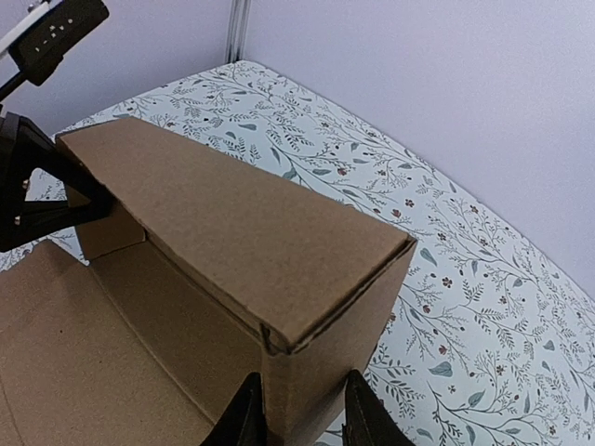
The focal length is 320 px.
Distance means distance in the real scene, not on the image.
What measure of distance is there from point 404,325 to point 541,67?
17.19 inches

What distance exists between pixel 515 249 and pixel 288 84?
56.4cm

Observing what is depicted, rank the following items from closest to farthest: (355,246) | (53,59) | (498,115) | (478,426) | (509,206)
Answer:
(355,246) < (53,59) < (478,426) < (498,115) < (509,206)

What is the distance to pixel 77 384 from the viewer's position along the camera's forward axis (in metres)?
0.121

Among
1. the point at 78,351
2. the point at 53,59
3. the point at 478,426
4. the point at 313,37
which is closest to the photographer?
the point at 53,59

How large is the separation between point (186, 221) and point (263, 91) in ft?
1.928

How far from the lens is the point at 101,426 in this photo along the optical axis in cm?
10.9

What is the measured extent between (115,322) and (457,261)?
16.95 inches

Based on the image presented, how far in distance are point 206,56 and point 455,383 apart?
78.1cm

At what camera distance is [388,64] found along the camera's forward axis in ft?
1.692

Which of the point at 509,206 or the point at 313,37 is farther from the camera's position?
the point at 313,37

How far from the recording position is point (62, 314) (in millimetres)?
149

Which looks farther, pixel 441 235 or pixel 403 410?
pixel 441 235

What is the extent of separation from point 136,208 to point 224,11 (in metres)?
0.713

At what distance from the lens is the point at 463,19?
1.270ft

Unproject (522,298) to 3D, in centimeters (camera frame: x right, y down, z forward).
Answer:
(35.1, 12.2, 40.3)

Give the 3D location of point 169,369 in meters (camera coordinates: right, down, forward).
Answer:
(-0.064, 0.074, 0.138)

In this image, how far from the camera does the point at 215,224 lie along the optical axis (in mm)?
76

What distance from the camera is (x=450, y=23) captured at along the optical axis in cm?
40.6

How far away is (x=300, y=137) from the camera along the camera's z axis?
1.713 feet

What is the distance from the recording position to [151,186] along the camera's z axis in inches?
3.57

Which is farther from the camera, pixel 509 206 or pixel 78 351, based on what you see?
pixel 509 206

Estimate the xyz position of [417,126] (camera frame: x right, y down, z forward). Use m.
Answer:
(0.223, -0.176, 0.548)
